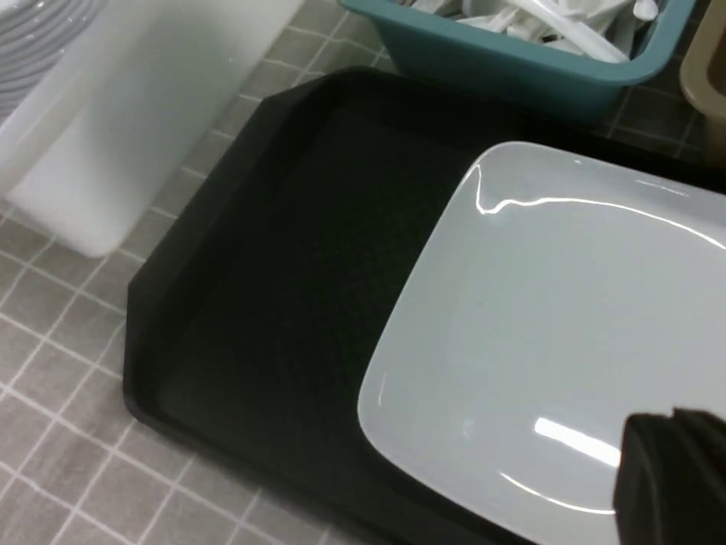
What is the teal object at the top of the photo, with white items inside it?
A plastic bin

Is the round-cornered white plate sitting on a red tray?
No, the tray under the white plate is black.

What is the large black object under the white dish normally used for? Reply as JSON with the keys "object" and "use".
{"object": "tray", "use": "carrying food and dishes"}

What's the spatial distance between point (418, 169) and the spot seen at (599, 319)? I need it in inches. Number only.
6.6

